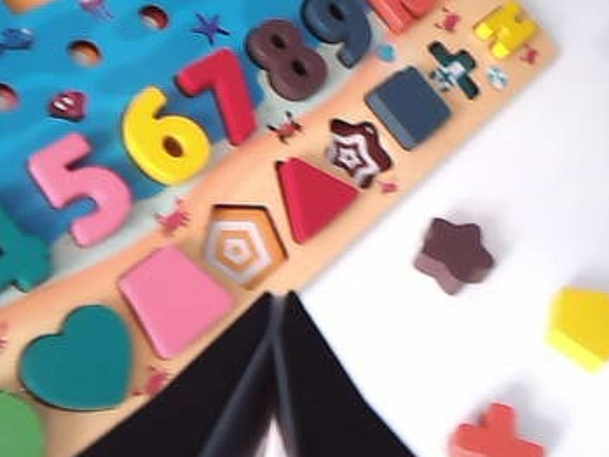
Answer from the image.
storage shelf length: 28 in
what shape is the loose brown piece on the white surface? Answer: It's shaped like a rounded star.
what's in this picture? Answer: A wrist or gripper camera view of a colorful puzzle board with number and shape pieces, a few loose pieces on a white surface, and dark gripper fingers at the bottom.
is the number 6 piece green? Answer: No, it's yellow.
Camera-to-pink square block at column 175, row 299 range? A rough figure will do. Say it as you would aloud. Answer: twelve inches
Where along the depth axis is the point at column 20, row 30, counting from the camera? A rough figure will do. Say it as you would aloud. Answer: thirteen inches
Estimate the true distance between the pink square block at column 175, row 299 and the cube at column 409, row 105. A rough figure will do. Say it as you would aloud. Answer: seven inches
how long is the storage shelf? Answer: The storage shelf is 28 in long.
